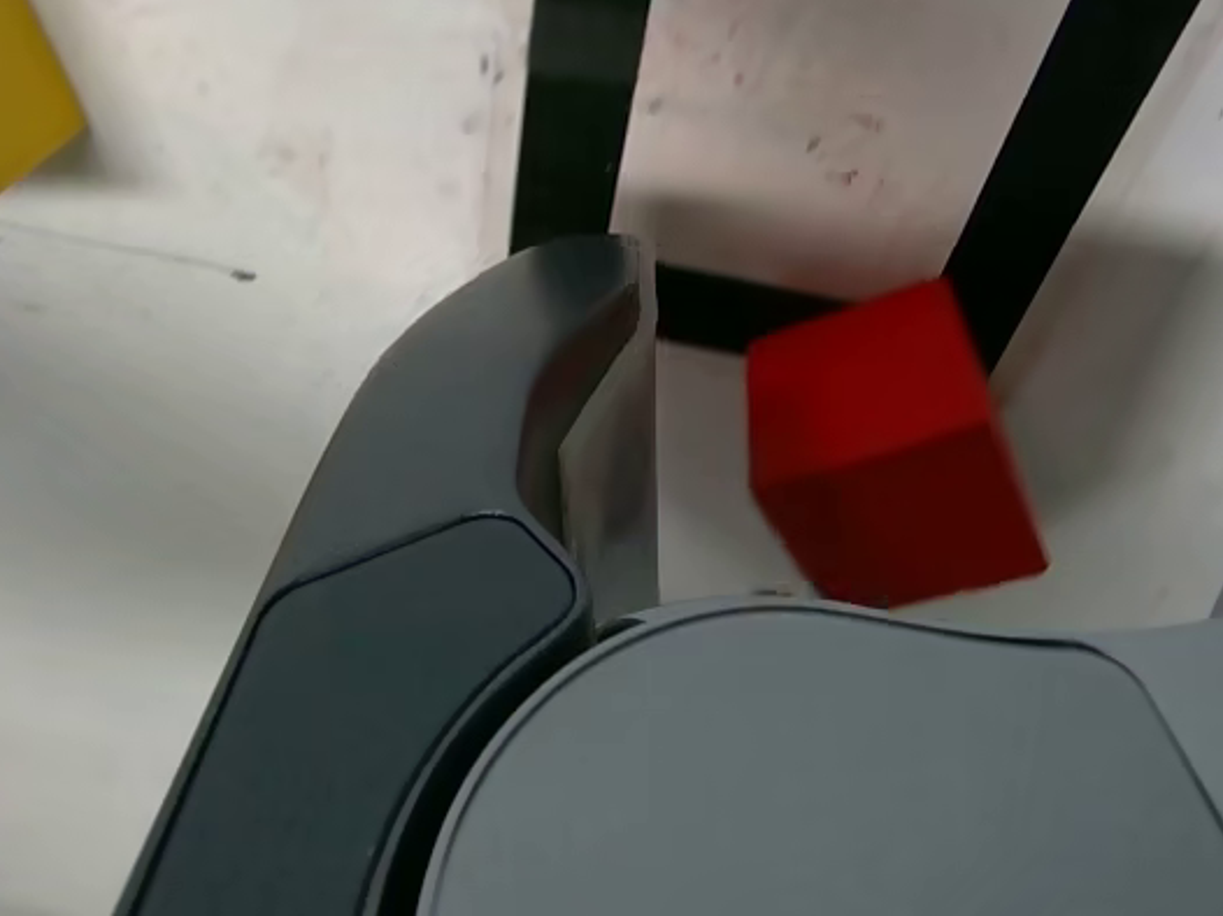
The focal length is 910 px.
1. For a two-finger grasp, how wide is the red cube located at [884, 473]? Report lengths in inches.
Somewhere near 1.5 in.
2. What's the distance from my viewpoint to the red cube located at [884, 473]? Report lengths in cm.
Estimated at 13.9 cm.
